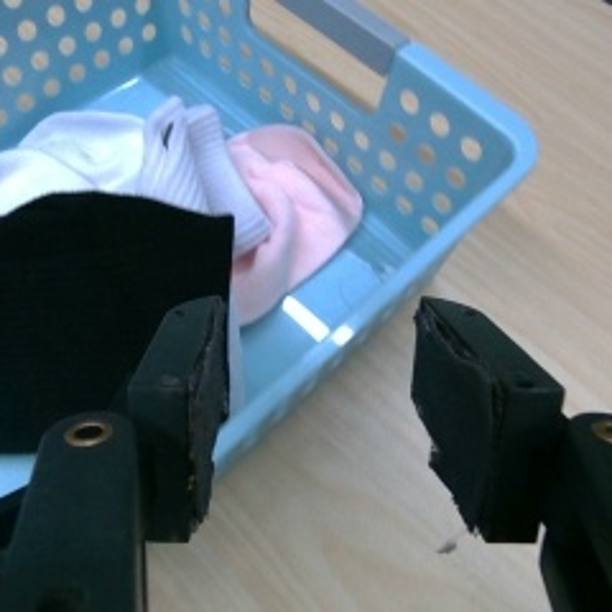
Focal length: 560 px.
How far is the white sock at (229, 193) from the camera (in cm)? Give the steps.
True span ≈ 6.4 cm
Opposite edges: (189, 109), (254, 245)
Apparent span = √((254 − 189)² + (245 − 109)²) = 151 px
Depth = focal length × true span / apparent span = 560 × 6.4 / 151 = 23.7 cm
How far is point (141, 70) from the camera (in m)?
0.302
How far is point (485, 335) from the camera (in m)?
0.085
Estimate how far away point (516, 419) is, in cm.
7.0
